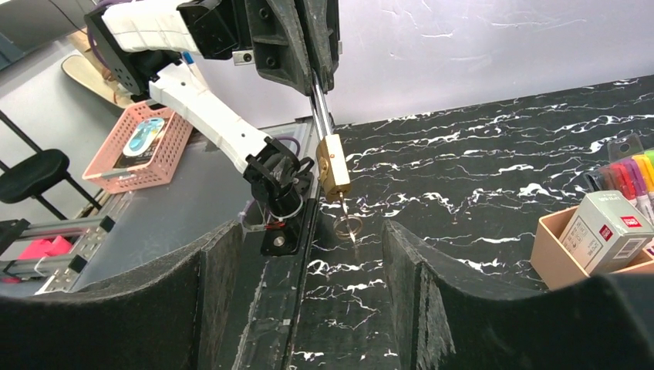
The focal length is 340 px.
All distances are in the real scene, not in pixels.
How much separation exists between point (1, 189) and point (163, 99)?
5.142 feet

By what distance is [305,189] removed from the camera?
2.180 feet

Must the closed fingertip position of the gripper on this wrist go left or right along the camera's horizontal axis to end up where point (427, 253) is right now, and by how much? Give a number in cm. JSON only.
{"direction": "right", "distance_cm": 3.9}

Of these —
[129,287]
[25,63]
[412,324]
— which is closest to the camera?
[129,287]

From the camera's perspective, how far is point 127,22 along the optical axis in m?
0.42

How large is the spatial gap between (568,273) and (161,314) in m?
0.41

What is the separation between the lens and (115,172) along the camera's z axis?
795 mm

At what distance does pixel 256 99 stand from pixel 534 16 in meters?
0.61

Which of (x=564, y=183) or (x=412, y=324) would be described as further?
(x=564, y=183)

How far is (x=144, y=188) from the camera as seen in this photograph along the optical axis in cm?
85.1

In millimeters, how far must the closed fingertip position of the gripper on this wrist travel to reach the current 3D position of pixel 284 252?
433

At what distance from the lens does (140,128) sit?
94.6 centimetres

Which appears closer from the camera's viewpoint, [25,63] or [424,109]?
[424,109]

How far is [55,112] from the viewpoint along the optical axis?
204.5 cm

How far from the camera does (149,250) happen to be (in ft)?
2.23

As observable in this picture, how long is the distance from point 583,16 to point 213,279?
0.79 m

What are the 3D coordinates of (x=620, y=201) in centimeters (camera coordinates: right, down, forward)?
(28.7, 1.3, 32.4)

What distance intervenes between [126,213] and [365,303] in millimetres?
639

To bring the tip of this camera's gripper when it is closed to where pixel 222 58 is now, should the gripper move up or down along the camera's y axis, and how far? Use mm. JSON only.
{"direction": "up", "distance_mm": 157}

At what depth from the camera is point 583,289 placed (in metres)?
0.04

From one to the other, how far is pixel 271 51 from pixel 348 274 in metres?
0.36

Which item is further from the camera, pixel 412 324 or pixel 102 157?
pixel 102 157

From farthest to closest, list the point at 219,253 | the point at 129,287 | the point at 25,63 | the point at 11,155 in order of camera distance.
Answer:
1. the point at 25,63
2. the point at 11,155
3. the point at 219,253
4. the point at 129,287

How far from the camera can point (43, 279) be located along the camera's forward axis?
2.400ft

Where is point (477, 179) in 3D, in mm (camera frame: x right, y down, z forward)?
(253, -14, 562)

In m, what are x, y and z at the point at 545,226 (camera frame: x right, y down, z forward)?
(0.247, 0.043, 0.375)

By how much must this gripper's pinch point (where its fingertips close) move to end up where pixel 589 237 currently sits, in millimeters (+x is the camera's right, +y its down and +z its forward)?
(276, 33, 189)
